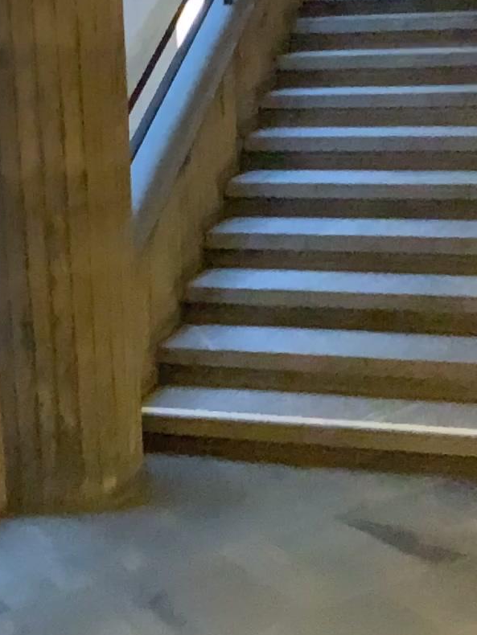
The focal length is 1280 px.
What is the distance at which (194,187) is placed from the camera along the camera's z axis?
16.3ft

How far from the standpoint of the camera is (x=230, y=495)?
408cm

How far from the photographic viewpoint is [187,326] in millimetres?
4871

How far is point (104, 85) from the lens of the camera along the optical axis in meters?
3.73

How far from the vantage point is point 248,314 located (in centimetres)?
486

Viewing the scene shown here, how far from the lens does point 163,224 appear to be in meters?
4.76

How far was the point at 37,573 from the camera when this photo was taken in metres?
3.53

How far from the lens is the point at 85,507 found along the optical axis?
3.94m
